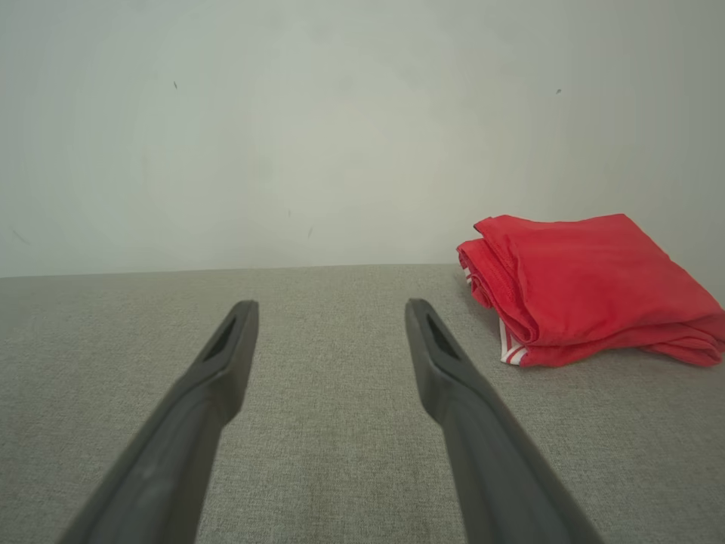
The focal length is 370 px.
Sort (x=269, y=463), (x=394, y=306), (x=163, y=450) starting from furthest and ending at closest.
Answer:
(x=394, y=306), (x=269, y=463), (x=163, y=450)

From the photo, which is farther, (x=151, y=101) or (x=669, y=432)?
(x=151, y=101)

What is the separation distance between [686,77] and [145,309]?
0.756m

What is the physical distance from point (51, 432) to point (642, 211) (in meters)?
0.771

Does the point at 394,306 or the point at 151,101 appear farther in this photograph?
the point at 151,101

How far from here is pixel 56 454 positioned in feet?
0.688

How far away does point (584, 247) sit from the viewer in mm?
325

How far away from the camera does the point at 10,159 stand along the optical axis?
59.6 cm

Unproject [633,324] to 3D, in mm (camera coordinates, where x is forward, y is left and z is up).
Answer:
(275, -200, -39)

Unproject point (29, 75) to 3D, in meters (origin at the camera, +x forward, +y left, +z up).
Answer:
(0.550, 0.519, 0.309)

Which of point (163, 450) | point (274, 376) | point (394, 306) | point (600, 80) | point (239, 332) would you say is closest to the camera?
point (163, 450)

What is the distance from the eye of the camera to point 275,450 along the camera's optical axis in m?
0.213

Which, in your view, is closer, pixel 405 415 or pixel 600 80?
pixel 405 415

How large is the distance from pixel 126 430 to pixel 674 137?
75.4cm

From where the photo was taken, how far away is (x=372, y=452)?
213 millimetres

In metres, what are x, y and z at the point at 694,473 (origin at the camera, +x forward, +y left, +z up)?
(0.200, -0.188, -0.113)

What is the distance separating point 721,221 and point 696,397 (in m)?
0.505

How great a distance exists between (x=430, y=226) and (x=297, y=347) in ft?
1.241

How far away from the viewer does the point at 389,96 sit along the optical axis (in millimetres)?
550

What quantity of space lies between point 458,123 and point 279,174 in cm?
28.0

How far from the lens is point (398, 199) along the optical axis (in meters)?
0.601

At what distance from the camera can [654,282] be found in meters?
0.297

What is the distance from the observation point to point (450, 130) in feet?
1.848
